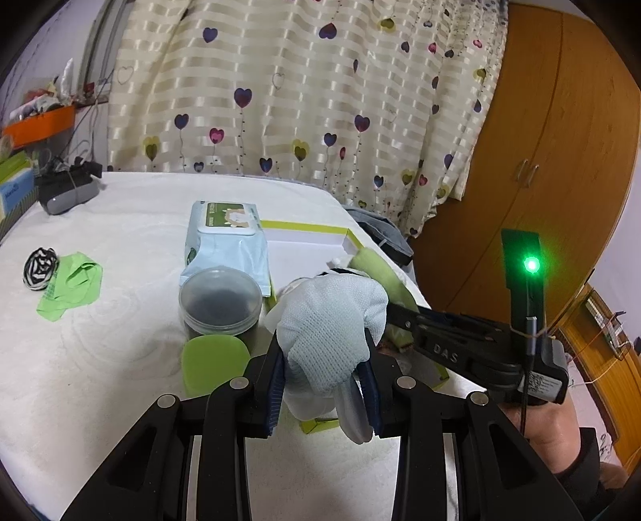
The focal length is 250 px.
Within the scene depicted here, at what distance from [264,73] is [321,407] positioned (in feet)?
2.481

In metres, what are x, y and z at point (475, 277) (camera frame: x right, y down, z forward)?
(0.639, 0.024, 0.871)

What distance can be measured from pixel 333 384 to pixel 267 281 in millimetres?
177

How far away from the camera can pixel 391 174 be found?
2.999 ft

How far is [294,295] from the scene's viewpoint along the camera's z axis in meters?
0.102

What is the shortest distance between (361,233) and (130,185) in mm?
515

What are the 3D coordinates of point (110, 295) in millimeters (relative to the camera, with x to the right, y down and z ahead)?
(-236, 27, 202)

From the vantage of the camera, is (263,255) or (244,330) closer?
(244,330)

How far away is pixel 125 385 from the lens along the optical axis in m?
0.145

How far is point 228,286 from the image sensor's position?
0.200 metres

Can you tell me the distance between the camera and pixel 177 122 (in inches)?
19.90

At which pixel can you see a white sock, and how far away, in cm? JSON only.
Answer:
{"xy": [329, 321], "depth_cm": 9.4}

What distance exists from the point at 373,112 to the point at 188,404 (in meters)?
0.945

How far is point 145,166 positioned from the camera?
52.7 centimetres

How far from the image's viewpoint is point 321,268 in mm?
354

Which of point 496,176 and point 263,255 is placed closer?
point 263,255

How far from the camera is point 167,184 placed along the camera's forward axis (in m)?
0.428

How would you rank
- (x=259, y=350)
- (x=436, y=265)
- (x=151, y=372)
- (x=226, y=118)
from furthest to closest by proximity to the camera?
(x=436, y=265)
(x=226, y=118)
(x=259, y=350)
(x=151, y=372)
